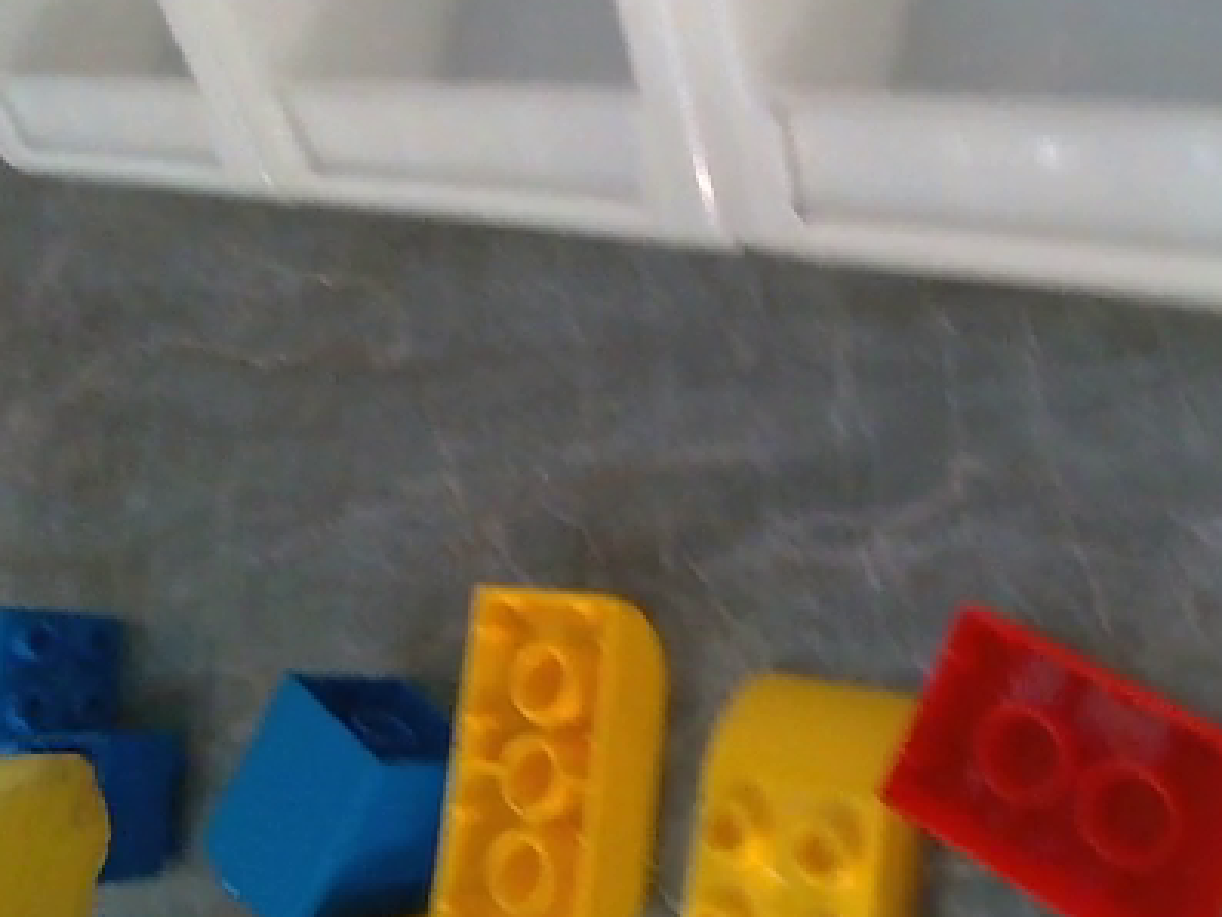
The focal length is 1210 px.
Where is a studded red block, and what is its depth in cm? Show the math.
Location: (1115, 804)
Edges: (1031, 895), (1138, 687)
Apparent size = √((1138 - 1031)² + (895 - 687)²) = 234 px
Actual size ≈ 3.2 cm
Depth = focal length · actual size / apparent size = 1210 · 3.2 / 234 = 16.5 cm
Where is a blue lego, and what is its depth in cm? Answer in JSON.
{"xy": [330, 810], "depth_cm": 21.7}
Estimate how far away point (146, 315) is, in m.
0.34
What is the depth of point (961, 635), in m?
0.18
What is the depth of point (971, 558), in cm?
20.2
